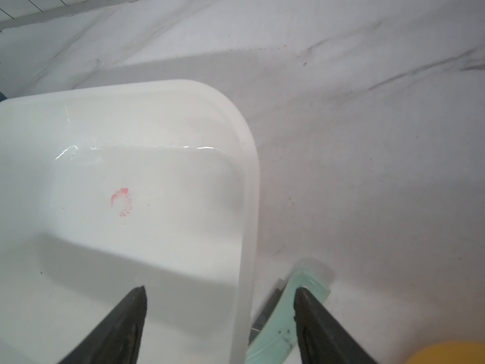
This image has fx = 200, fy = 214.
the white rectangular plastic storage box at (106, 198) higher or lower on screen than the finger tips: higher
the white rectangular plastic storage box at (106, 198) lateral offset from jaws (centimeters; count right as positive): -10.6
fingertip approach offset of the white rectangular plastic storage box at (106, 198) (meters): 0.100
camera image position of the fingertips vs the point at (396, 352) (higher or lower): higher
